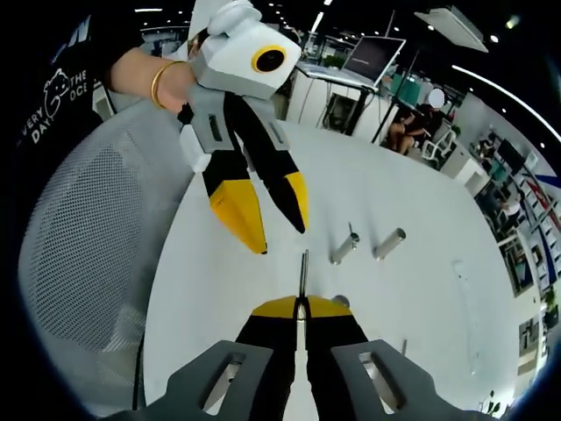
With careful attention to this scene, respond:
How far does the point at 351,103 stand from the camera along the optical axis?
6.853 ft

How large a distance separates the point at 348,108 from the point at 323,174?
2.353m

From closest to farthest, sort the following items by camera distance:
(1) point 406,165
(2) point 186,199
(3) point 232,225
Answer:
1. (3) point 232,225
2. (2) point 186,199
3. (1) point 406,165

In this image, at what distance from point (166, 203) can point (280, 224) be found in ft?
0.679

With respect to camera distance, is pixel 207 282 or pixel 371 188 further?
pixel 371 188

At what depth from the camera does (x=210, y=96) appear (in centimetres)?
10.9

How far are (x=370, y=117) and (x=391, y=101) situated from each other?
33.5cm

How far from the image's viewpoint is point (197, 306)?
0.176 meters

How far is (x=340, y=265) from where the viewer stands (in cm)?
25.5

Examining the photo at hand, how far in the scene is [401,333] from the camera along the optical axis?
0.197 meters

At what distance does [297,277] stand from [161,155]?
297mm

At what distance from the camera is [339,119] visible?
2348mm

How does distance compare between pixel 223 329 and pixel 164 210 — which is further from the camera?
pixel 164 210

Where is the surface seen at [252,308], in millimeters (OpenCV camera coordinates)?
(-47, 110, 193)

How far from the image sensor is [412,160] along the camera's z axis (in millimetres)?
605

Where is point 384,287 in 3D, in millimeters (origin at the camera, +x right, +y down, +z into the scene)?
(141, 112, 245)

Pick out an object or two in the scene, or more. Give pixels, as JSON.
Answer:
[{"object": "cotter pin", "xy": [302, 271]}]

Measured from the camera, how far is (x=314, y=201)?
0.325 meters
